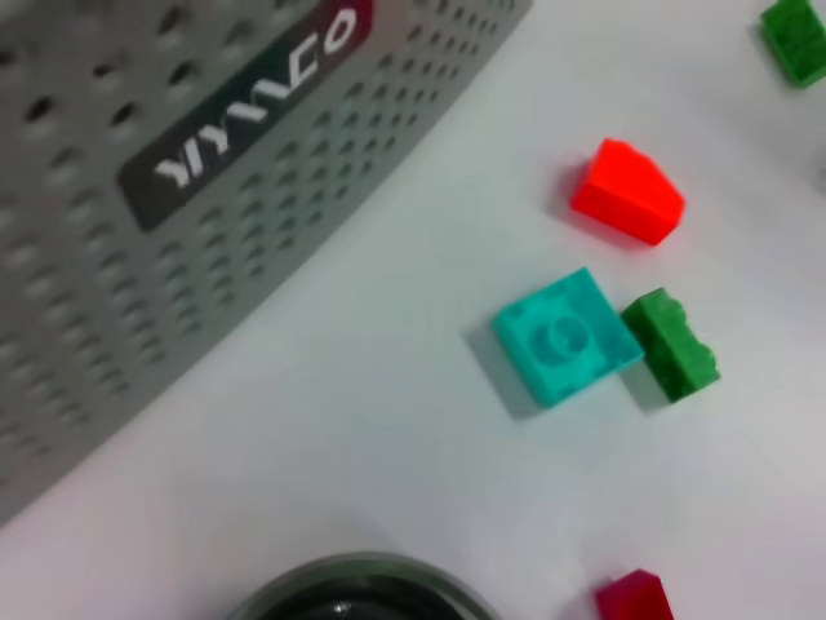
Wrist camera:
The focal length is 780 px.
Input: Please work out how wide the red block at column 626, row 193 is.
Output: around 32 millimeters
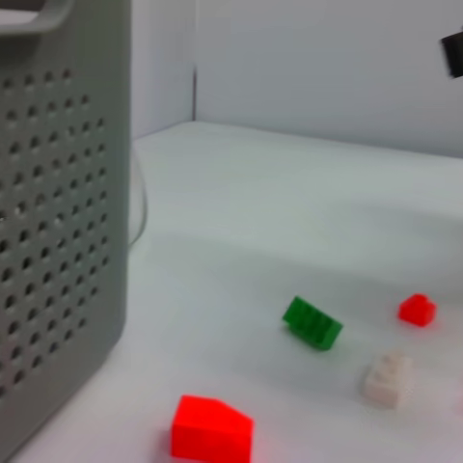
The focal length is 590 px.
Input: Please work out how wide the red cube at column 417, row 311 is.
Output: around 18 millimeters
